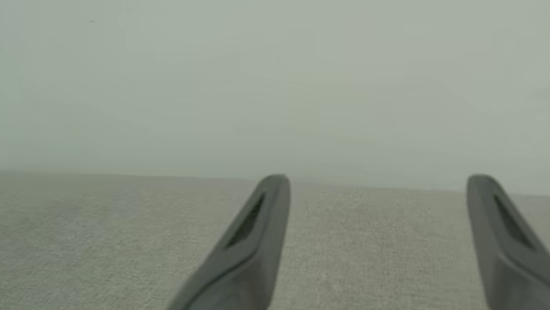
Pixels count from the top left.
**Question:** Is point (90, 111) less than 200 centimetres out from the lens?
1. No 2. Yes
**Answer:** 2.

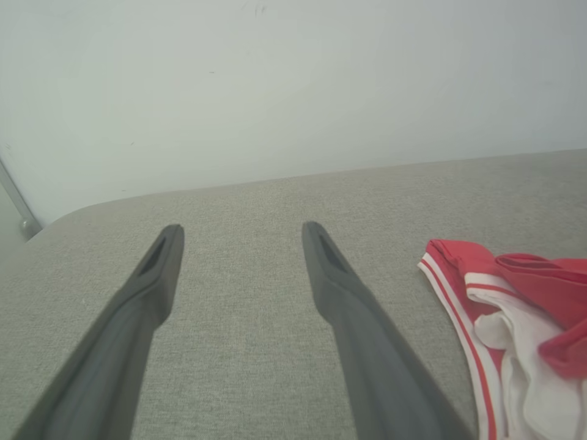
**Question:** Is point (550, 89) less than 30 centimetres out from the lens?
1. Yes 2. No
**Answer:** 2.

